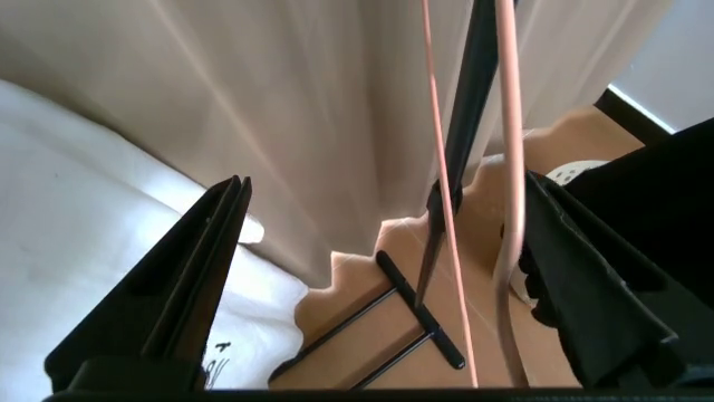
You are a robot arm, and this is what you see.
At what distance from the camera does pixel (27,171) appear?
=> 23.3 centimeters
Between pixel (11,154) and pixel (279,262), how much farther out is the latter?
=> 46.8 centimeters
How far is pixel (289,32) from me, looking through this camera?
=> 35.5 centimeters
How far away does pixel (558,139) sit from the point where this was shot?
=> 128.0 centimeters
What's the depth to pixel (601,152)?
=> 122.8 centimeters
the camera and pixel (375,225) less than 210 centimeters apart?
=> yes
